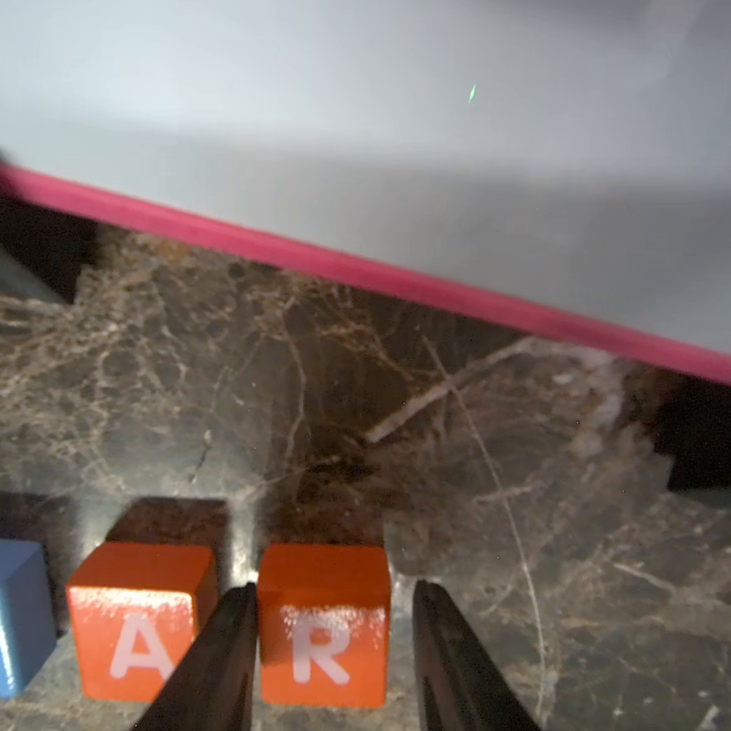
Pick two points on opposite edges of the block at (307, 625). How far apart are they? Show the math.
Real size ≈ 2.8 cm
Edge pixels: (260, 624), (389, 627)
Apparent size = sqrt((389 - 260)^2 + (627 - 624)^2) = 129 px
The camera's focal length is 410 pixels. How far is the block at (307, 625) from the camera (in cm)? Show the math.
Distance = focal length * real size / apparent size = 410 * 2.8 / 129 = 8.9 cm
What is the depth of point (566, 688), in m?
0.111
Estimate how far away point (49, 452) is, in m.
0.099
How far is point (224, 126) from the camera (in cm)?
5.2
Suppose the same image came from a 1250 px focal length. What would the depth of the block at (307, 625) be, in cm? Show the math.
Distance = focal length * real size / apparent size = 1250 * 2.8 / 129 = 27.1 cm
